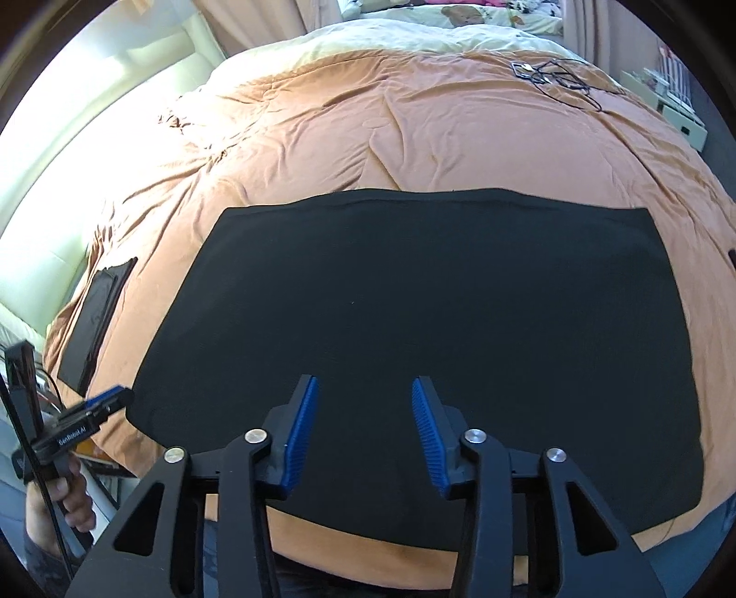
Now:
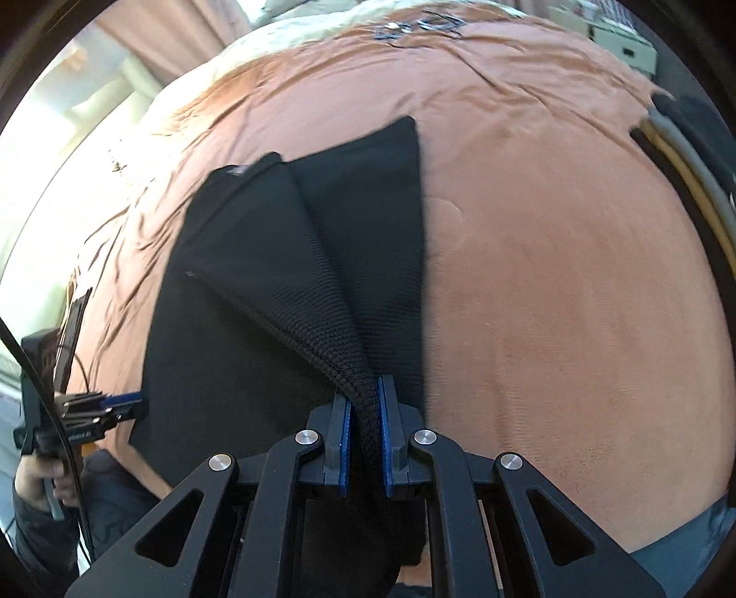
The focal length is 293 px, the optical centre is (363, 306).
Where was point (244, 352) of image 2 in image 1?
[567, 403]
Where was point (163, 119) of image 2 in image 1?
[240, 84]
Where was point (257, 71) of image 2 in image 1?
[375, 63]
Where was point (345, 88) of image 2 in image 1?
[528, 126]
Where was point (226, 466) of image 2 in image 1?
on the gripper
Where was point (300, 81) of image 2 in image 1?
[456, 94]
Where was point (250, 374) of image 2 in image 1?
[574, 425]
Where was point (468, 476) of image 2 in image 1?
on the gripper
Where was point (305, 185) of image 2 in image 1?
[565, 231]
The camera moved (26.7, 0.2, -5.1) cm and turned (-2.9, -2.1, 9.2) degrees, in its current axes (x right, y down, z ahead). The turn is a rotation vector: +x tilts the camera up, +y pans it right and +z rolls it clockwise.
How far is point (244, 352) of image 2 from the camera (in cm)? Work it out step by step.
Same point in image 1: (567, 403)
Lens distortion: too large to triangulate
Depth by eye ≈ 22.1 cm
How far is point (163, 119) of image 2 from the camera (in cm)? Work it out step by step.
Same point in image 1: (240, 84)
Lens distortion: too large to triangulate
Depth by eye ≈ 77.8 cm
